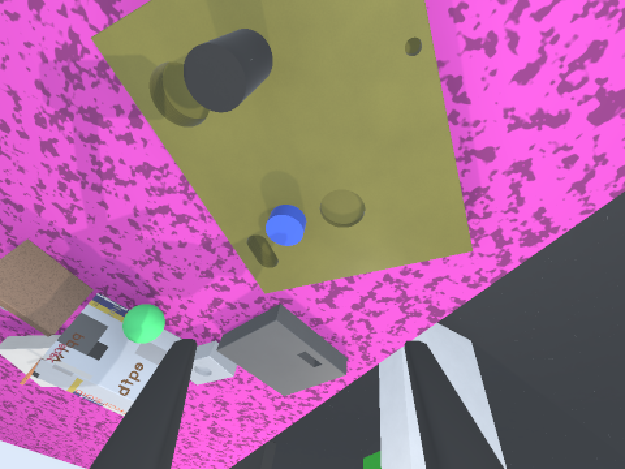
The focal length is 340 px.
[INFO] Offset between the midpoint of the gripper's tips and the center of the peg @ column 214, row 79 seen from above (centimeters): 8.6
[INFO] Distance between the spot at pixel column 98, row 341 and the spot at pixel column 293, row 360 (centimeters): 19.6
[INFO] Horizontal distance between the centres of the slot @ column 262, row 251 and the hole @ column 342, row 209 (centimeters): 7.5
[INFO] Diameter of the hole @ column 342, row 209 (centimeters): 3.1
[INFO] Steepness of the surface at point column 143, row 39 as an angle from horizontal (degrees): 0
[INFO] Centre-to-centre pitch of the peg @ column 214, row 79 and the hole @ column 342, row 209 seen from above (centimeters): 10.8
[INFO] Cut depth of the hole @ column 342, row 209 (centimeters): 0.5
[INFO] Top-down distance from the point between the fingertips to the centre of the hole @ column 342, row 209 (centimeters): 2.3
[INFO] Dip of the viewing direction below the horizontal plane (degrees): 52
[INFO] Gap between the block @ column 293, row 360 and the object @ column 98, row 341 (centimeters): 5.5
